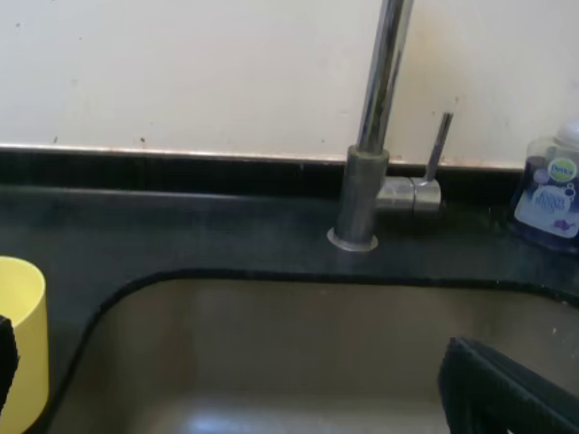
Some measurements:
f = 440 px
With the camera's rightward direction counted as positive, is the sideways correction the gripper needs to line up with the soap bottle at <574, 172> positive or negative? positive
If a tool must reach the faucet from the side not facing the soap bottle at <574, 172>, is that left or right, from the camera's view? left
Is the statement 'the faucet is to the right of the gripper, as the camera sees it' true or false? true
